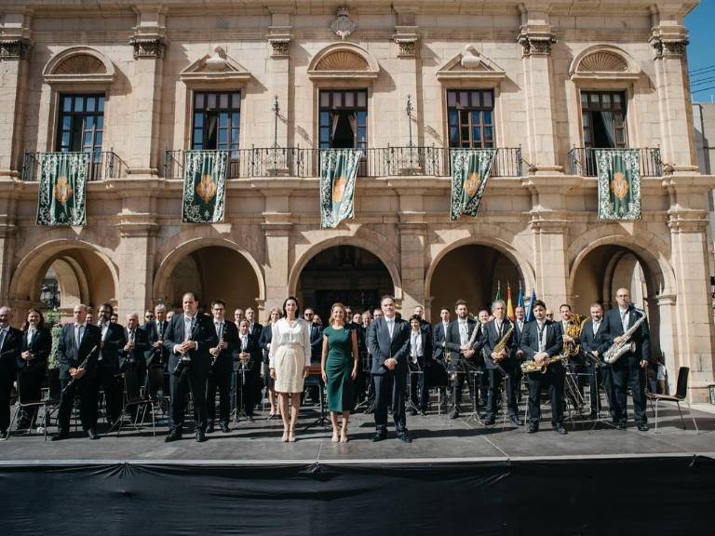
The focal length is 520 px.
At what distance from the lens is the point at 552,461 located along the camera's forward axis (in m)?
4.66

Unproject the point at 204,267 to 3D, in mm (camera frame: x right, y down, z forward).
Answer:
(-5615, -17, 19047)

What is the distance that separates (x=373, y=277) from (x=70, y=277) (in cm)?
1072

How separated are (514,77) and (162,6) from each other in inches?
424

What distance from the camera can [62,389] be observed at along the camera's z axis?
326 inches

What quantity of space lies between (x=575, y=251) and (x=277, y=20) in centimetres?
1115

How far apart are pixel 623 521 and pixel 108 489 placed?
4.53 m

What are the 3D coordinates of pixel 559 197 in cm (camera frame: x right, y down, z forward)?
(581, -202, 1490)

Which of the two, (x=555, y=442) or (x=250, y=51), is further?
(x=250, y=51)

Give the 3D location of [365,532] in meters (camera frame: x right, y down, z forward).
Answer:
(0.07, 2.29, 4.49)

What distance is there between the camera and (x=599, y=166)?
14.8 m

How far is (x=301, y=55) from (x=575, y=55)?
830 centimetres

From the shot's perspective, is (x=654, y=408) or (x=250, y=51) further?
(x=250, y=51)

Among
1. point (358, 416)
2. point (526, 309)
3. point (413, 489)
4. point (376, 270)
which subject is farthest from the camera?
point (376, 270)

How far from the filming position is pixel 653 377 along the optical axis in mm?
14570

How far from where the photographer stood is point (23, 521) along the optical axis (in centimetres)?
455

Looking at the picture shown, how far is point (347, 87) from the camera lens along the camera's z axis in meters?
15.5

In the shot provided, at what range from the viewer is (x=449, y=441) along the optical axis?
25.2ft

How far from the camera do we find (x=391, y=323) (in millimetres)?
8008

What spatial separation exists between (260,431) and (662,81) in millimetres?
15237

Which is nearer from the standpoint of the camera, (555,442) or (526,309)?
(555,442)

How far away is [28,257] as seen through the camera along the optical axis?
1493 cm

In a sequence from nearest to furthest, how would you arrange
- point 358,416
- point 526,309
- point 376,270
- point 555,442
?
point 555,442 < point 358,416 < point 526,309 < point 376,270
